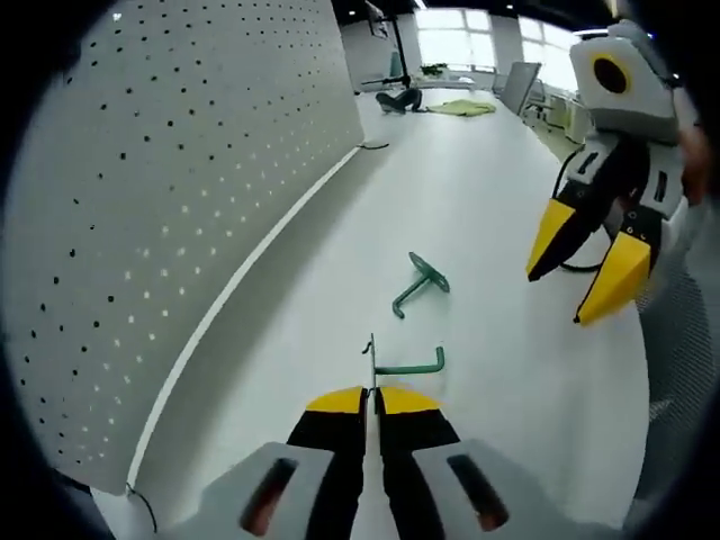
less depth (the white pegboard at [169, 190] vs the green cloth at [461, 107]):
the white pegboard
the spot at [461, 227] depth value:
22.6 centimeters
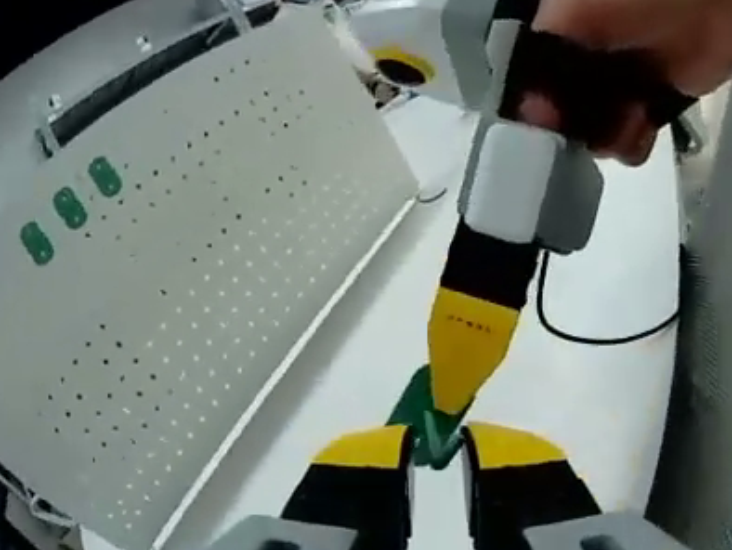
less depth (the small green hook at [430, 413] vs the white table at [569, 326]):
the small green hook
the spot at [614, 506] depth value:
17.1 centimeters
